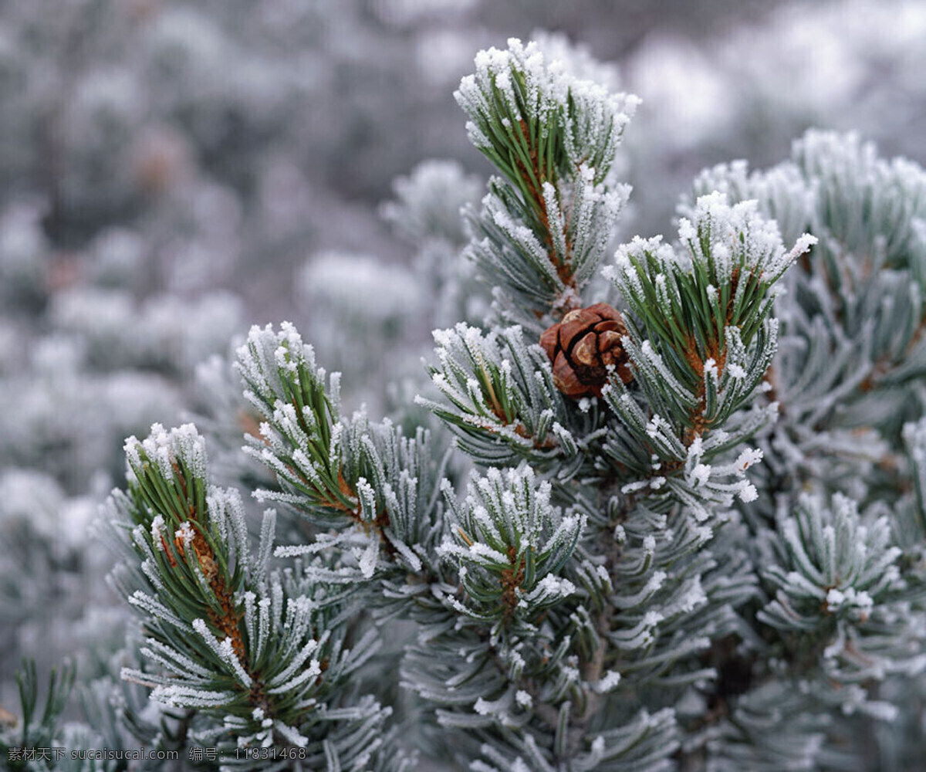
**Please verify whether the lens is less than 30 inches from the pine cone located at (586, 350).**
Yes

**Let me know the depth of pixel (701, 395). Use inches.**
16.5

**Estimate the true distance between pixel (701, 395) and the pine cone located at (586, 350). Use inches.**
1.7

